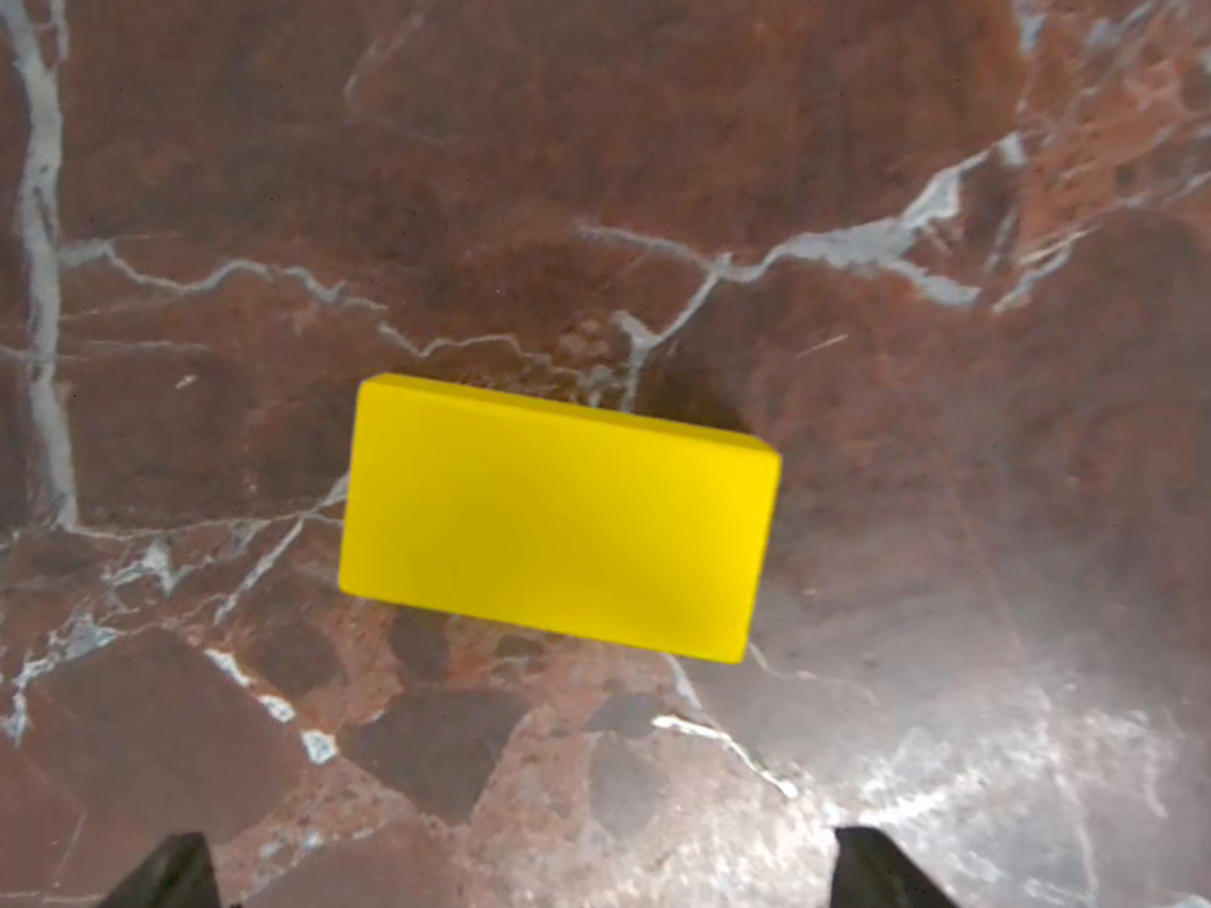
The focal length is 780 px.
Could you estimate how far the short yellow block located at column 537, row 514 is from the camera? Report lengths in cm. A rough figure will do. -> 11
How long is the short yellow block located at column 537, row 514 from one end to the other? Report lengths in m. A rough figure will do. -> 0.06
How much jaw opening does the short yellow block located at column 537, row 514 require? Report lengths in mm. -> 30
